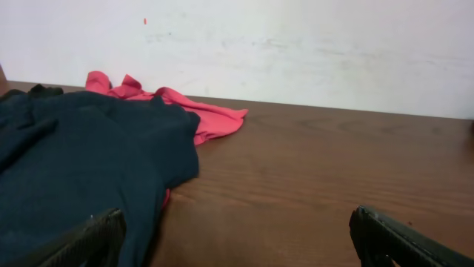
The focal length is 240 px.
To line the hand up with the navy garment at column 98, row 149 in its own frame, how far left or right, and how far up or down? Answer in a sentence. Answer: The sideways and vertical offset from the gripper's axis to the navy garment at column 98, row 149 is 17.0 centimetres left and 7.1 centimetres down.
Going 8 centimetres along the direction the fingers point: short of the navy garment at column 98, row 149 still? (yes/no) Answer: yes
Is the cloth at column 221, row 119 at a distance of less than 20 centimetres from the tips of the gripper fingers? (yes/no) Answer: no
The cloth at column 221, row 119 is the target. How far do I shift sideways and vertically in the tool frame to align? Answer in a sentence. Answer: To line the gripper up with the cloth at column 221, row 119 in its own frame, it should move 3.8 centimetres left and 12.2 centimetres down.
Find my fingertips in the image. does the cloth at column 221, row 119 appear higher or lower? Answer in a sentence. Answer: The cloth at column 221, row 119 is higher in the image.
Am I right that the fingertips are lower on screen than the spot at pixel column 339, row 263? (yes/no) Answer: No.
